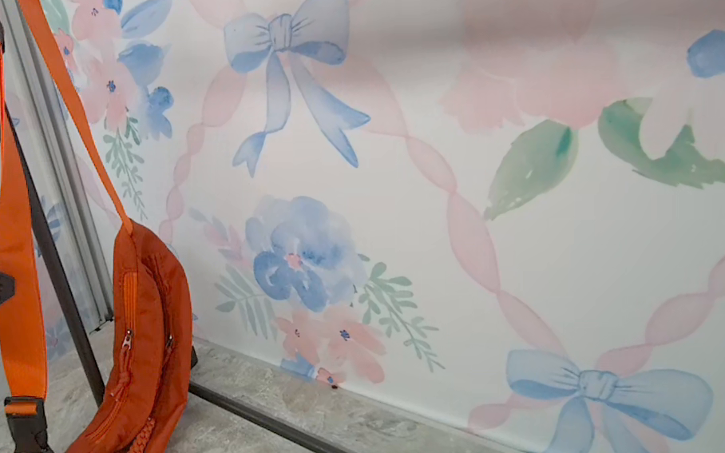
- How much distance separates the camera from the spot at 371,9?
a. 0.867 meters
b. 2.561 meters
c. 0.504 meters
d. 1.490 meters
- c. 0.504 meters
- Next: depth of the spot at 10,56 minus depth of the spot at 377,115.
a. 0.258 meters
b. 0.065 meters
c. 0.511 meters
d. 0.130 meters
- d. 0.130 meters
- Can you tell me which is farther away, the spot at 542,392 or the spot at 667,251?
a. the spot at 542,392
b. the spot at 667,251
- a. the spot at 542,392
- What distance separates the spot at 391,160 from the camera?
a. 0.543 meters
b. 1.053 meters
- a. 0.543 meters
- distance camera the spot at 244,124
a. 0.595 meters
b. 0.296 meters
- a. 0.595 meters
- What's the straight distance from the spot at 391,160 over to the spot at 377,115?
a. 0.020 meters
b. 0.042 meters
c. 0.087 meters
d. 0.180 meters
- b. 0.042 meters
